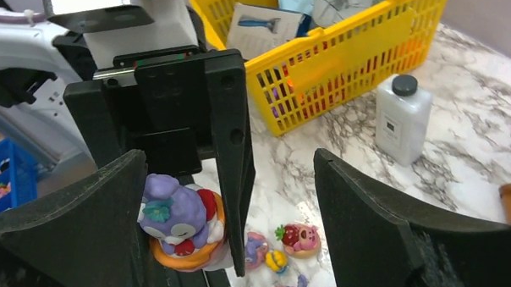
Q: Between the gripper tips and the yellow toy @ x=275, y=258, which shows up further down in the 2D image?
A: The yellow toy @ x=275, y=258
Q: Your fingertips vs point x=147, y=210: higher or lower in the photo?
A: Higher
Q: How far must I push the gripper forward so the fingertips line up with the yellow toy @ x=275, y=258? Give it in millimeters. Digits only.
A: 74
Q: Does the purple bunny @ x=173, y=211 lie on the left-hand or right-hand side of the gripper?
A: left
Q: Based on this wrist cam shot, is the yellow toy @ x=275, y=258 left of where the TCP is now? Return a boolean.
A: False
